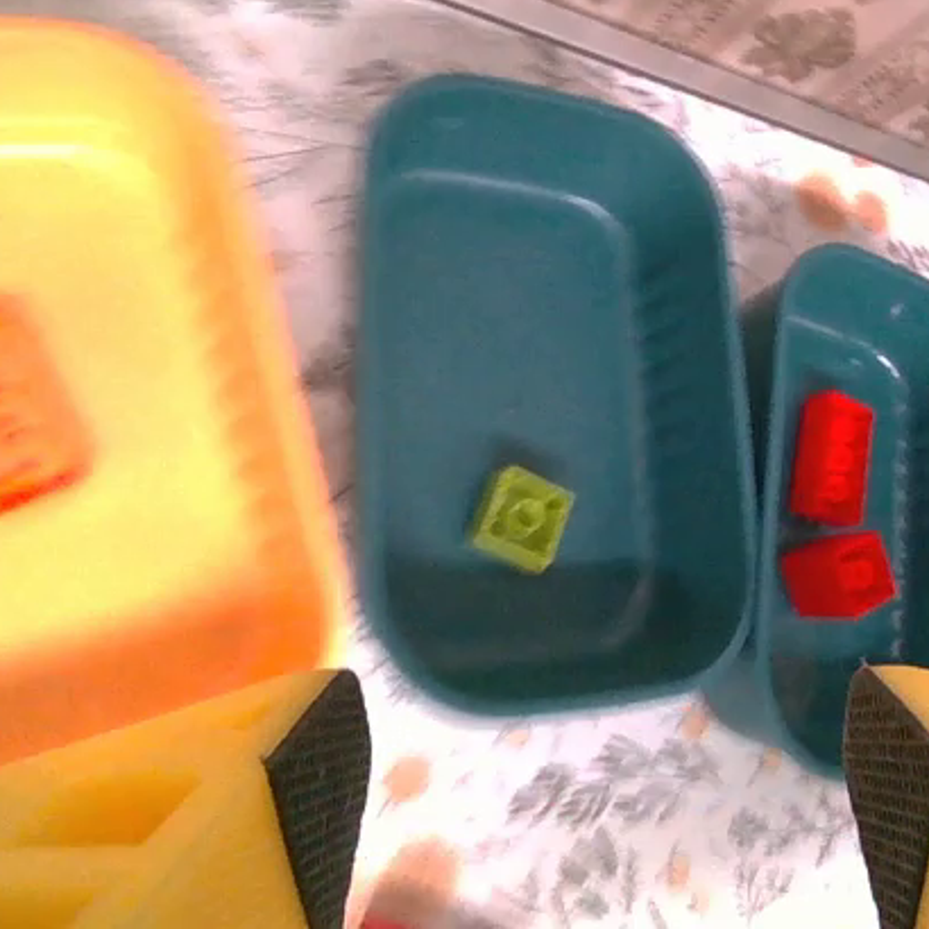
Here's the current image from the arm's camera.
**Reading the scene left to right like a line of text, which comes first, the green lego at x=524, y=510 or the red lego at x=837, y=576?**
the green lego

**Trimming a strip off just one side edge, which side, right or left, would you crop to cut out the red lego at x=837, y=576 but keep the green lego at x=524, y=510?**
right

